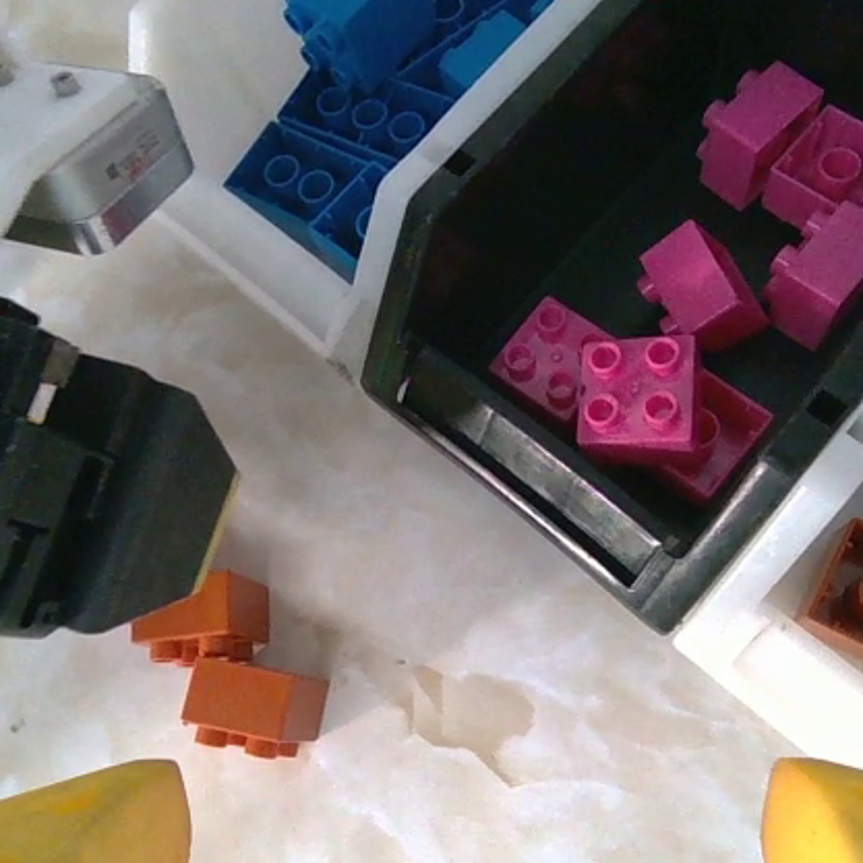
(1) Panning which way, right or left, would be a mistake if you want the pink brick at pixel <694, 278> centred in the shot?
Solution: left
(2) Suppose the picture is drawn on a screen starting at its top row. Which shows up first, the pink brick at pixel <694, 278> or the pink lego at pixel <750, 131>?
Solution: the pink lego
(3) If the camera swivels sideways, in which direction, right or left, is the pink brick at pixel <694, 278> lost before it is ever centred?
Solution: left
